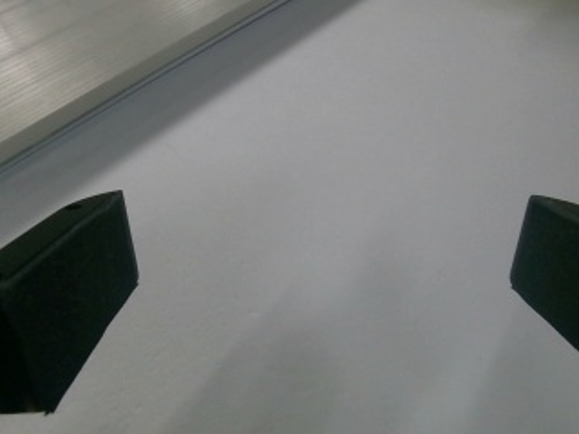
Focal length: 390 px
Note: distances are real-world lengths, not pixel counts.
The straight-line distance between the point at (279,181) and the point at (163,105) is nine centimetres.
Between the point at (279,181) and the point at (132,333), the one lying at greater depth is the point at (279,181).
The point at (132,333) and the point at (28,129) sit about twelve centimetres from each other.
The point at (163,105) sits twenty-two centimetres from the camera.
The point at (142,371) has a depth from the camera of fourteen centimetres.
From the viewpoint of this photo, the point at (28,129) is nineteen centimetres away.
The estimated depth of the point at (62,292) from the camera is seven centimetres.
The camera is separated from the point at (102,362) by fourteen centimetres.
